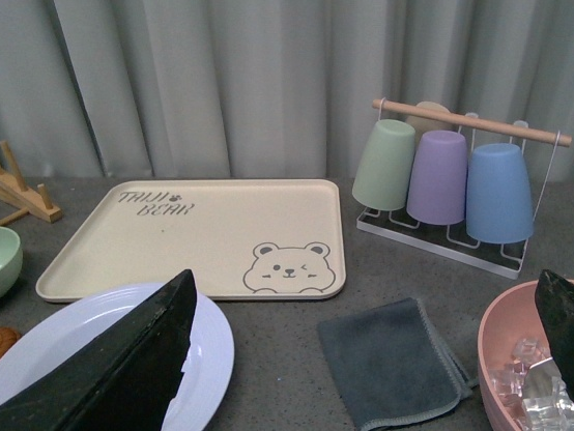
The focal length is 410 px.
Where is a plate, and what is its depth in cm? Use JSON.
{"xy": [48, 345], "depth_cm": 40.3}
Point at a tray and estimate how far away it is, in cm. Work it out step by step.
Location: (255, 239)
Edges: (69, 241), (341, 238)
Apparent span = √((341 - 69)² + (241 - 238)²) = 272 px
Physical span ≈ 38.9 cm
Distance from the camera = focal length × physical span / apparent span = 410 × 38.9 / 272 = 58.6 cm
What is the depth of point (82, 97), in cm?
69.1
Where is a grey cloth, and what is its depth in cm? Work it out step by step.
Location: (398, 376)
Edges: (334, 382), (449, 349)
Apparent span = √((449 - 334)² + (382 - 349)²) = 120 px
Physical span ≈ 12.1 cm
Distance from the camera = focal length × physical span / apparent span = 410 × 12.1 / 120 = 41.3 cm
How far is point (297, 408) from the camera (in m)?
0.377
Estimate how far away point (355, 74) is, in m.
0.679
